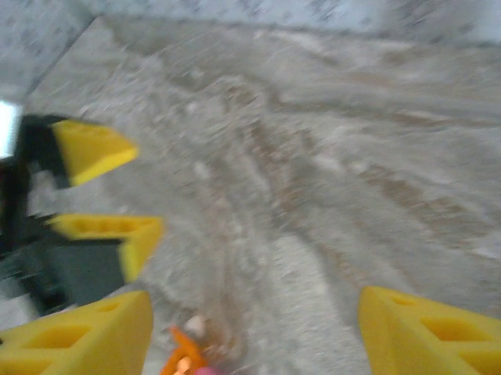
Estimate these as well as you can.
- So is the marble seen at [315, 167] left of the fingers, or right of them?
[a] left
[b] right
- [b]
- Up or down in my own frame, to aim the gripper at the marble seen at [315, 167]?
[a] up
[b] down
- [b]
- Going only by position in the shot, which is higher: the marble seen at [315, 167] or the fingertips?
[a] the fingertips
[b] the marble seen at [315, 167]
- [b]
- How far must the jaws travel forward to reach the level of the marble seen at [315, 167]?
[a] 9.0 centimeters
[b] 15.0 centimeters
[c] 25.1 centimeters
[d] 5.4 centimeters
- [c]
